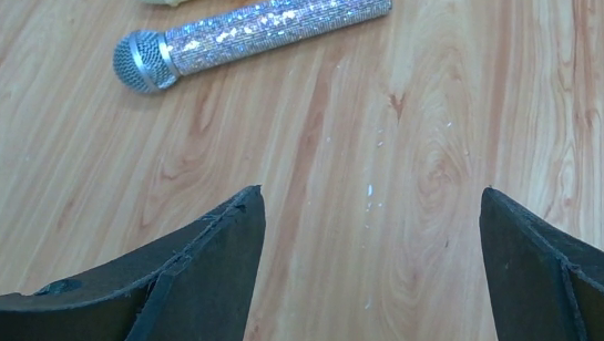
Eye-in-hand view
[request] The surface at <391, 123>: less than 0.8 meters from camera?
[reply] Yes.
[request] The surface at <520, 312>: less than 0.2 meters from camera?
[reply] Yes.
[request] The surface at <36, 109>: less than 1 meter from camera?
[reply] Yes.
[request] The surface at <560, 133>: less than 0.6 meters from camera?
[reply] Yes.
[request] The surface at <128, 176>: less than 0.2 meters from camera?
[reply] No.
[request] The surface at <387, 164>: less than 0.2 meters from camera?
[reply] No.
